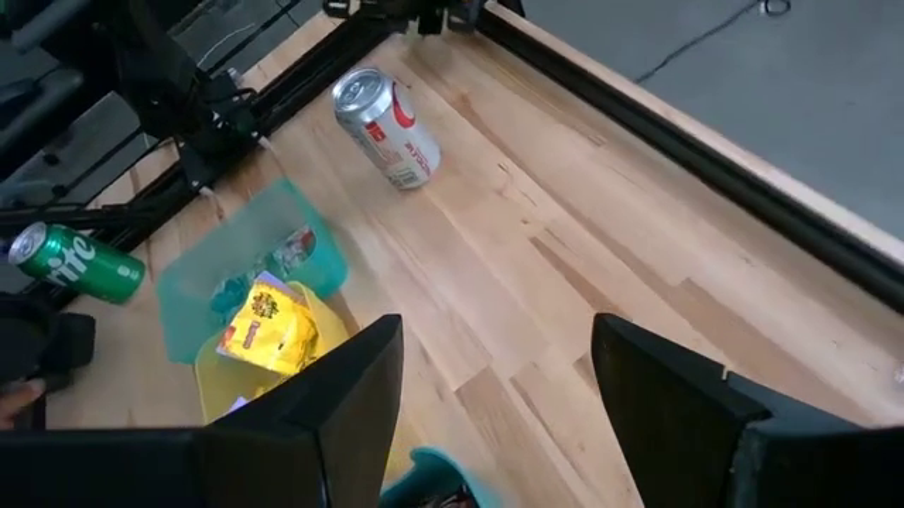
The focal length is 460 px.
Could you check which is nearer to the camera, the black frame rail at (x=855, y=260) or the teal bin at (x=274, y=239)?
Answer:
The black frame rail
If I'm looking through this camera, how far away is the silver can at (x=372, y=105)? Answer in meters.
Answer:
0.405 m
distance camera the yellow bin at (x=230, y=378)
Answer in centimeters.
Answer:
42.9 cm
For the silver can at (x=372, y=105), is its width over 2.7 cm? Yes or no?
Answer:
Yes
